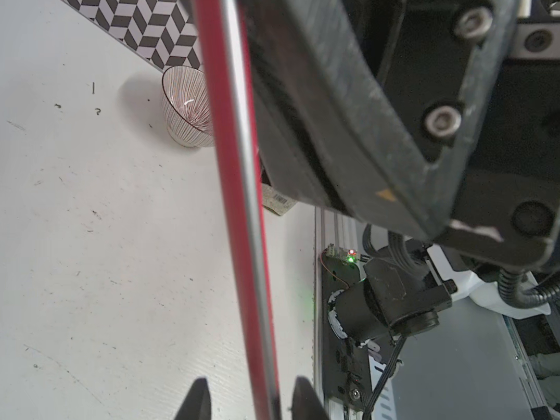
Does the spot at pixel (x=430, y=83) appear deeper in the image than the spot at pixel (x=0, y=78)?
Nope
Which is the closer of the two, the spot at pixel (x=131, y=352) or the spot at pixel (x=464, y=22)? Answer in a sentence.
The spot at pixel (x=464, y=22) is closer to the camera.
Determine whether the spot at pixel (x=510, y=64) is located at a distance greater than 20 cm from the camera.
Nope
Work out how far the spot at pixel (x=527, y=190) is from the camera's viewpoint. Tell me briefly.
About 8.7 cm.
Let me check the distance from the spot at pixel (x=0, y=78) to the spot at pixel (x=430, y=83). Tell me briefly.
Best guess: 42.3 cm.
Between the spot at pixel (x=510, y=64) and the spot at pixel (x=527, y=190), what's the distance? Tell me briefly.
Around 3.0 cm.
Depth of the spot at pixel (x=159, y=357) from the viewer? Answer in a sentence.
That's 30.5 cm.
